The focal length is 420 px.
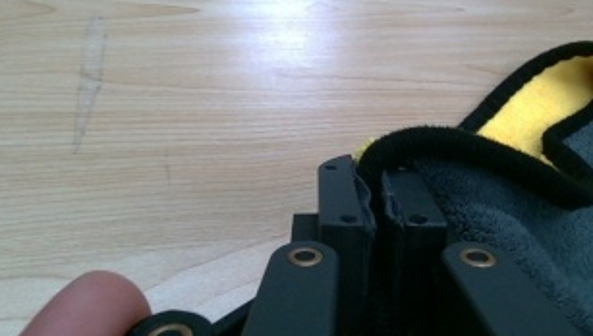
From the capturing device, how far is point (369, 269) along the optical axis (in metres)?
0.089

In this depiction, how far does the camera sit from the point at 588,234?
0.595ft

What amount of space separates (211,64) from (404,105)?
102mm

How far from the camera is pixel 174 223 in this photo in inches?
6.44

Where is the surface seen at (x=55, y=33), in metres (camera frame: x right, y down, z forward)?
(-0.119, -0.066, 0.217)

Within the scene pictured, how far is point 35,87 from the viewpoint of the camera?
195mm

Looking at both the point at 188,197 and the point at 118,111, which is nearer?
the point at 188,197

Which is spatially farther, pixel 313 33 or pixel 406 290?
pixel 313 33

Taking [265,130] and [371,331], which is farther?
[265,130]

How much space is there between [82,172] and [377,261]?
5.19 inches

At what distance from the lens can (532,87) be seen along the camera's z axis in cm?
24.2

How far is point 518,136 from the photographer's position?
219 millimetres

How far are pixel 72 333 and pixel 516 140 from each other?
0.222 m

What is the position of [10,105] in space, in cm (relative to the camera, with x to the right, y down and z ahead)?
(-12.2, -2.7, 18.7)

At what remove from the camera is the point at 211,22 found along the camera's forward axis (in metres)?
0.239

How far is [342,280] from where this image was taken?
0.271ft

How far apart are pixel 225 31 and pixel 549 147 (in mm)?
186

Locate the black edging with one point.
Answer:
[454,147]
